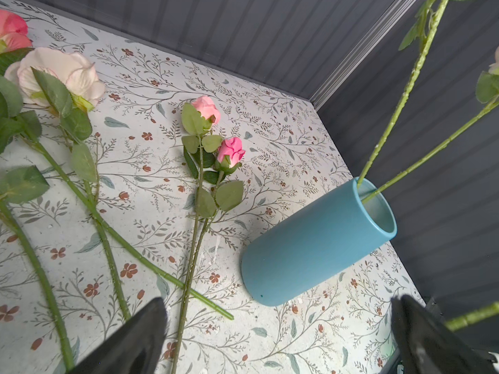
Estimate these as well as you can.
Prompt: Along the approach axis, how far is the blue vase near 339,228 ahead of the jaws? Tell me briefly.
Response: 13.2 cm or so.

Prompt: For the blue vase near 339,228, what's the left/right correction for the gripper? Tell me briefly.
Response: 6.4 cm right, more or less.

Prompt: left or right to line up w/ the flower stem near 5,215? Tell me briefly.
Response: The answer is left.

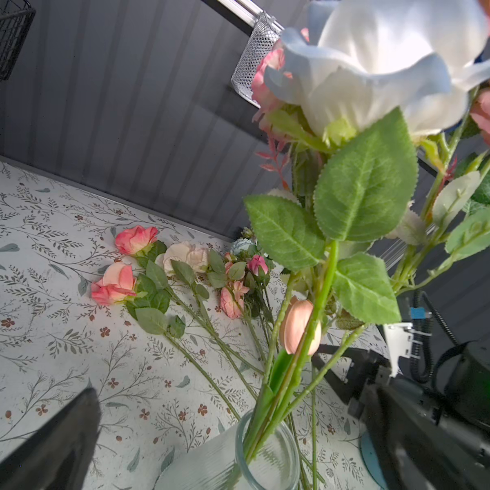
Prompt: Along the approach axis, how far is the vase near 214,468 ahead of the jaws? Tell me briefly.
Response: 9.0 cm or so.

Prompt: For the vase near 214,468, what's the left/right correction for the gripper? Tell me briefly.
Response: 1.8 cm left, more or less.

